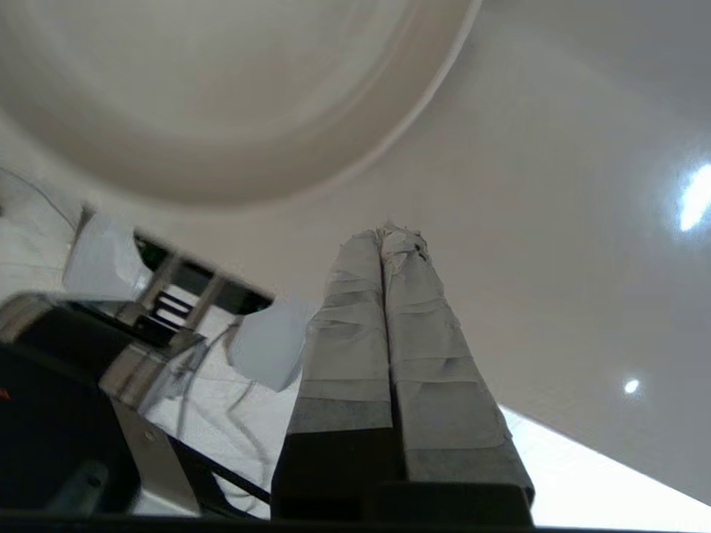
Question: Compute the depth of the spot at pixel (277, 69) in camera coordinates.
(1) 18.0 cm
(2) 29.1 cm
Answer: (1) 18.0 cm

Question: Work out how far the spot at pixel (703, 379) is from the camera's viewpoint.
(1) 22.4 cm
(2) 5.4 cm
(3) 11.0 cm
(4) 2.6 cm
Answer: (1) 22.4 cm

Question: Give me the depth of the spot at pixel (100, 328).
(1) 48.7 cm
(2) 23.3 cm
Answer: (1) 48.7 cm

Question: How far away does the spot at pixel (201, 166) sit from the point where this was shot?
(1) 34.4 cm
(2) 20.1 cm
Answer: (2) 20.1 cm

Question: What's the depth of the spot at pixel (132, 153) in this frame?
(1) 12.5 cm
(2) 32.4 cm
(3) 20.2 cm
Answer: (3) 20.2 cm

Question: What's the depth of the spot at pixel (506, 147) in this frame?
(1) 84.2 cm
(2) 18.6 cm
(3) 39.6 cm
Answer: (2) 18.6 cm

Question: Distance, the spot at pixel (506, 147) to the spot at pixel (201, 166)?
(1) 6.4 cm
(2) 1.7 cm
(3) 12.4 cm
(4) 3.3 cm
Answer: (3) 12.4 cm

